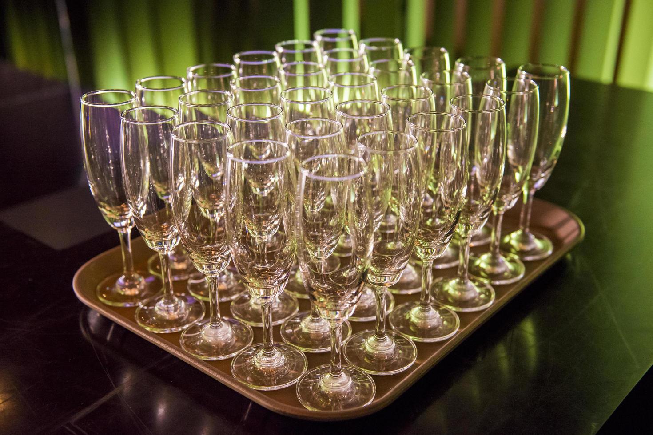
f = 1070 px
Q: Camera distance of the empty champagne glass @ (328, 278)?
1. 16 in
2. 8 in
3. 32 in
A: 3.
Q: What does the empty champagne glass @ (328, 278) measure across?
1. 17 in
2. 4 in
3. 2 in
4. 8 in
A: 3.
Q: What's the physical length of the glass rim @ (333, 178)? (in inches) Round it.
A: 2 in
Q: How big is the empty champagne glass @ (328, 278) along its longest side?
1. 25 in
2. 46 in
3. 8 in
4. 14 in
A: 3.
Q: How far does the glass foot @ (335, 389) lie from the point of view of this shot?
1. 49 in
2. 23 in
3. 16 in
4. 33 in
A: 4.
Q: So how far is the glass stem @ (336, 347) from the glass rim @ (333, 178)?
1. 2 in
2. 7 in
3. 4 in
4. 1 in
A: 2.
